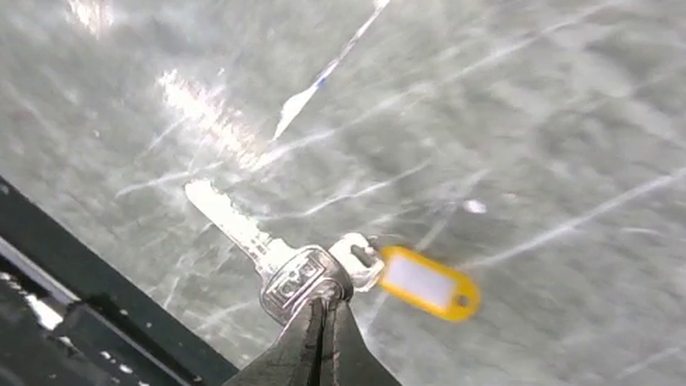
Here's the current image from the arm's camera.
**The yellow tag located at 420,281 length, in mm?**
44 mm

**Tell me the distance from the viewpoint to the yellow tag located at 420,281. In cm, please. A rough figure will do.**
24 cm

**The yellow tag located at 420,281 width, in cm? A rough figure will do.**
2 cm

